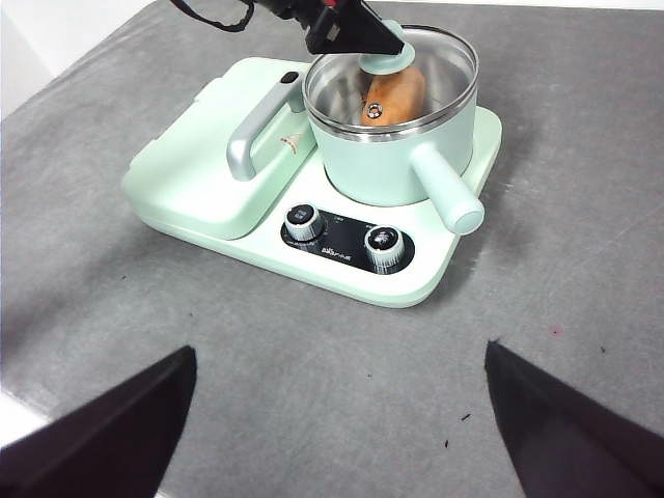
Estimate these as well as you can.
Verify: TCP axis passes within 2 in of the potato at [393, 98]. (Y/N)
N.

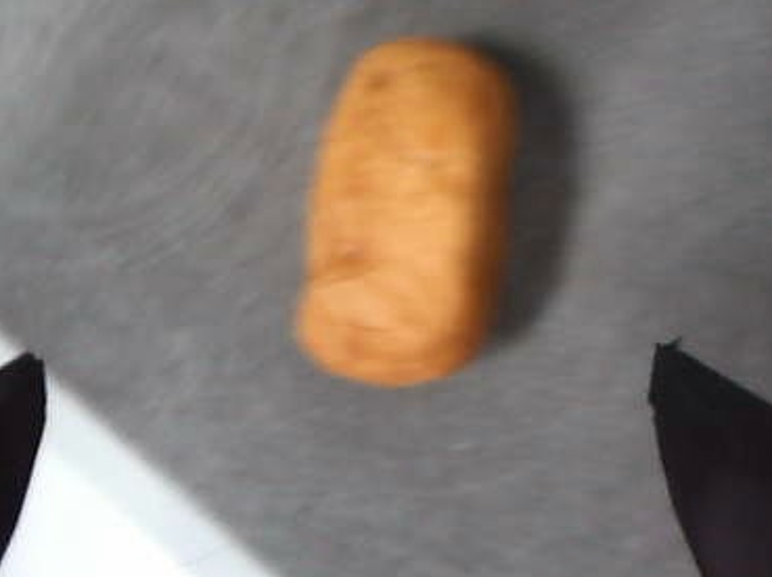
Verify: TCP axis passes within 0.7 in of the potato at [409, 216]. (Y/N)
N.

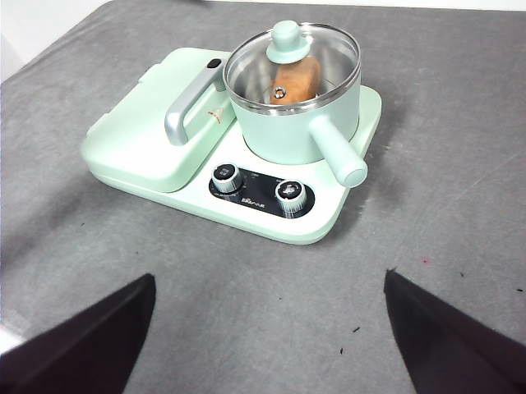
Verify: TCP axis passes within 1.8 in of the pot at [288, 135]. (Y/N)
Y.

